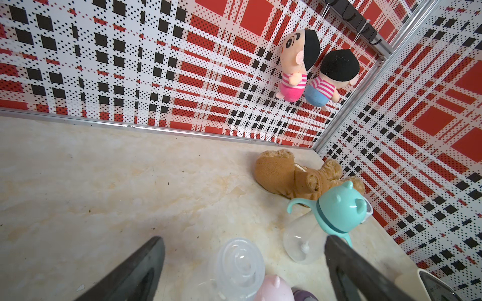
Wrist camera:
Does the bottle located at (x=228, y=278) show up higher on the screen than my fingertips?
No.
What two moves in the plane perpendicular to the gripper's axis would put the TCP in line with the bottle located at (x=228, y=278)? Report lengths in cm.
Left 1.4 centimeters / down 8.2 centimeters.
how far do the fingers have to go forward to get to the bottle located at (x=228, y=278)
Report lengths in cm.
2.6 centimeters.
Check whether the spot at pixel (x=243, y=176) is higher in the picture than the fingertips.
Yes.
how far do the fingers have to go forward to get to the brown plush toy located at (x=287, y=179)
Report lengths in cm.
29.5 centimeters.
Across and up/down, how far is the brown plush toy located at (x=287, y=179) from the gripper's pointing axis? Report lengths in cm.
Right 11.3 centimeters / down 17.5 centimeters.
